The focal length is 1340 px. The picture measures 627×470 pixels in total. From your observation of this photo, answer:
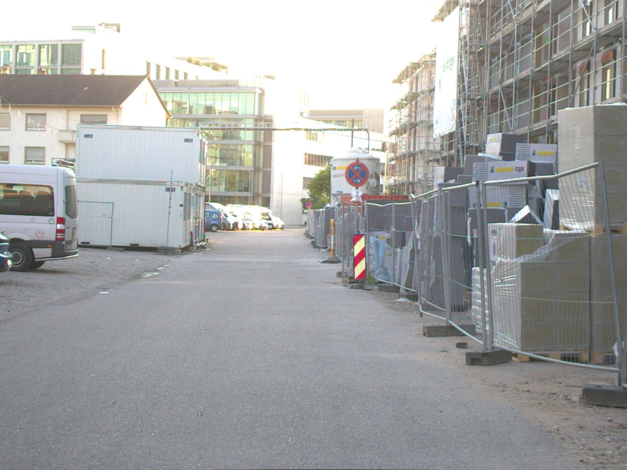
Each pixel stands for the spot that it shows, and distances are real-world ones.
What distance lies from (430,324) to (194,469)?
11.8 meters

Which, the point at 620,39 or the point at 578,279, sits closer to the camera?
the point at 578,279

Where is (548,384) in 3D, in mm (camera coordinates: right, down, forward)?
(2274, 1438, 13005)

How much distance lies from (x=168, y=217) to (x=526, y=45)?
53.9ft

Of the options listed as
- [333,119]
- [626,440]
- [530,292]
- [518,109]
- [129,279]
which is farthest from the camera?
[333,119]

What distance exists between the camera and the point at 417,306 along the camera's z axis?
23.8 m

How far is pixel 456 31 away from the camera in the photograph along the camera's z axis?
6988 cm

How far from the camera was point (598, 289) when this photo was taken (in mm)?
14895

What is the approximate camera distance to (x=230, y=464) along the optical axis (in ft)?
28.0

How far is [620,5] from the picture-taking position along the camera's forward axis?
40177 mm

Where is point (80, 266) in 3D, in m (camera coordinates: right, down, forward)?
(-6.12, 0.82, 35.28)

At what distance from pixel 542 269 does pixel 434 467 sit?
661 cm

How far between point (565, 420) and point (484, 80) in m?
48.5

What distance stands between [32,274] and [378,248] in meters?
8.89

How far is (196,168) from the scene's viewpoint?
66276 millimetres

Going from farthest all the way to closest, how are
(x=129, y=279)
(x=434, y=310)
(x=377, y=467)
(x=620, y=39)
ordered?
(x=620, y=39)
(x=129, y=279)
(x=434, y=310)
(x=377, y=467)

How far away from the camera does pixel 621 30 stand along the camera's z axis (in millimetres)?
35836

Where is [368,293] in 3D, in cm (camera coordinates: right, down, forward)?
(114, 120, 2749)

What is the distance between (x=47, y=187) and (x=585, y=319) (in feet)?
68.3

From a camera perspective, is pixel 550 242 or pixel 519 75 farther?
pixel 519 75

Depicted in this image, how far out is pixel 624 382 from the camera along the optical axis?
43.7 ft

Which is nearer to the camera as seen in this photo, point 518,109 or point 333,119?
point 518,109

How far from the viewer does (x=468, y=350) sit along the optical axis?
16.1 metres
